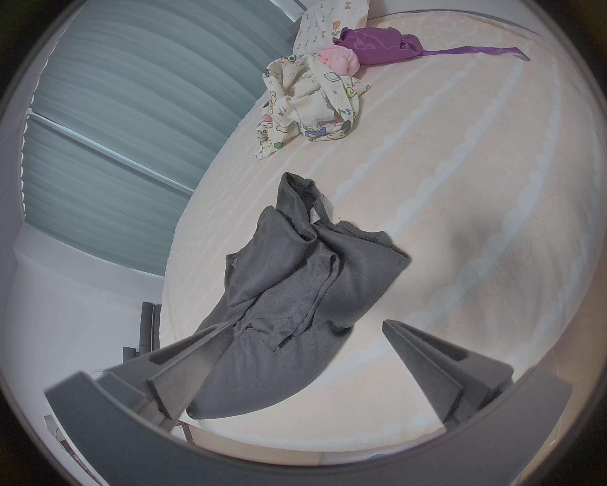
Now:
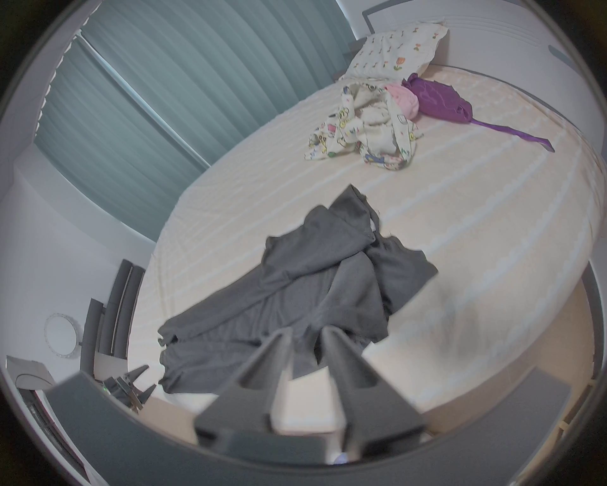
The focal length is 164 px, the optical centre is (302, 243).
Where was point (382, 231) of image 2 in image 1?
[332, 218]
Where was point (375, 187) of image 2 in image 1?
[321, 165]
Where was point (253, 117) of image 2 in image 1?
[220, 133]
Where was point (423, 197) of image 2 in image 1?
[378, 157]
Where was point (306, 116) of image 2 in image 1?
[261, 114]
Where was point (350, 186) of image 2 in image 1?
[286, 175]
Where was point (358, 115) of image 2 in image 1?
[291, 93]
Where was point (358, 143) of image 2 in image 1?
[295, 123]
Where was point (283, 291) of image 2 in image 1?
[248, 311]
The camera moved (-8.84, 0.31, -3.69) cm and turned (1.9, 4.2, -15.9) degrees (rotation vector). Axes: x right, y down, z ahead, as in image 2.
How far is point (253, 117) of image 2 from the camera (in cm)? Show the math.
In image 1: (220, 133)
Lens distortion: too large to triangulate
Estimated depth ≈ 119.6 cm
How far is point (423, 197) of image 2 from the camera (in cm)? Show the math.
In image 1: (378, 157)
Lens distortion: too large to triangulate
Estimated depth ≈ 21.6 cm
